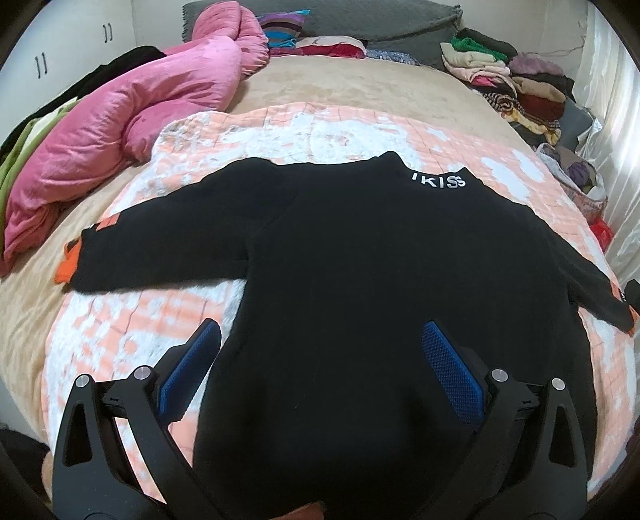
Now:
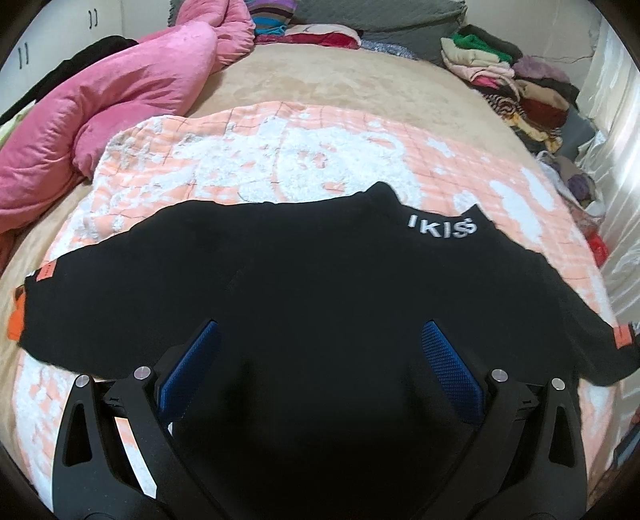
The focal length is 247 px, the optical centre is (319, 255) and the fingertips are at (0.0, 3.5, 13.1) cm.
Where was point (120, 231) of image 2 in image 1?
[188, 184]
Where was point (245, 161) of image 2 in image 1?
[285, 142]
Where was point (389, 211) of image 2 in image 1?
[396, 169]
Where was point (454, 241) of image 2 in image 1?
[448, 191]
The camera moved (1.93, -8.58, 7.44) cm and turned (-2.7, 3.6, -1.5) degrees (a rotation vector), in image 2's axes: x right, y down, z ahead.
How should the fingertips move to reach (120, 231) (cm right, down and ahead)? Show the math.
Match in image 1: (188, 184)
Lens distortion: too large to triangulate
Depth ≈ 19.3 cm
Right of the camera ≈ -20.7 cm
Down from the camera ≈ -2.4 cm
Offset = (right, down, depth) − fingertips = (-20.7, -2.4, 19.3) − (0.0, 3.5, 13.1) = (-20.7, -5.9, 6.2) cm
Between the fingers? no
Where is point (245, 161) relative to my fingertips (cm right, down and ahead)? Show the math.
Match in image 1: (285, 142)
Lens distortion: too large to triangulate
Depth ≈ 28.8 cm
Right of the camera ≈ -9.4 cm
Down from the camera ≈ -12.0 cm
Offset = (right, down, depth) − fingertips = (-9.4, -12.0, 28.8) − (0.0, 3.5, 13.1) = (-9.4, -15.5, 15.7) cm
Between the fingers? no
